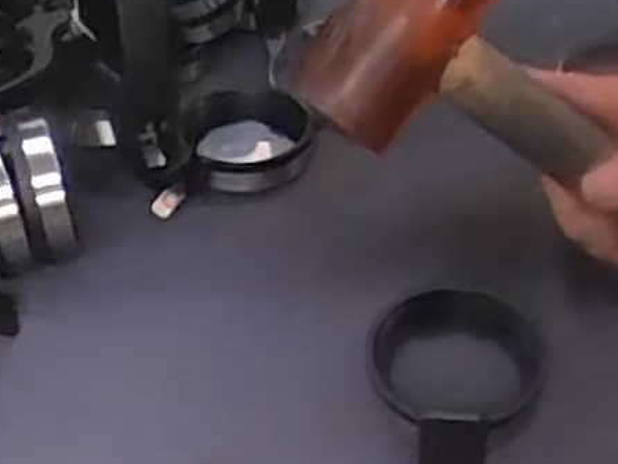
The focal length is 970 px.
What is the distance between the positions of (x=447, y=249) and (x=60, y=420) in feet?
0.630

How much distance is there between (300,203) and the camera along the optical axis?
491 millimetres

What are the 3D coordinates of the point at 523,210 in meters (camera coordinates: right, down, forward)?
(0.101, -0.010, 0.460)

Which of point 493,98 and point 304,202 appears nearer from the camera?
point 493,98

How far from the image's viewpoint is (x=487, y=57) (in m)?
0.410

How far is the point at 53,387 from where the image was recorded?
0.421m

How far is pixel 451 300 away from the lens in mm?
420

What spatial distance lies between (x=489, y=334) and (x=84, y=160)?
0.223 metres

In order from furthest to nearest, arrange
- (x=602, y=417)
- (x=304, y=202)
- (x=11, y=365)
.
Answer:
(x=304, y=202)
(x=11, y=365)
(x=602, y=417)

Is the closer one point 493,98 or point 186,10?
point 493,98

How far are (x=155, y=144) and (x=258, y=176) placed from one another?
0.180ft

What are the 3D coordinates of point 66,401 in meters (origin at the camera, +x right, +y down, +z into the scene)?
(-0.105, 0.073, 0.416)

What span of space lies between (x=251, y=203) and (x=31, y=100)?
0.408 feet

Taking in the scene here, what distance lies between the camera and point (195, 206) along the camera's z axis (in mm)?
497

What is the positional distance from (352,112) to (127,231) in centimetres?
14.7

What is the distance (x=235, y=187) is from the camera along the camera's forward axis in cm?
49.1

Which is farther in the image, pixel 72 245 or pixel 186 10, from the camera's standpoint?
pixel 186 10

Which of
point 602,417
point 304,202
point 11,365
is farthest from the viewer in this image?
point 304,202

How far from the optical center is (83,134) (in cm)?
49.3

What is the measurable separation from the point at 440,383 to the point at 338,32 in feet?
0.493

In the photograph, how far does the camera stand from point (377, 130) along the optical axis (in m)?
0.407

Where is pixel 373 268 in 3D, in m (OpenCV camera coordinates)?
(0.030, 0.017, 0.459)

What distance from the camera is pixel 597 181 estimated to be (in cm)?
39.4
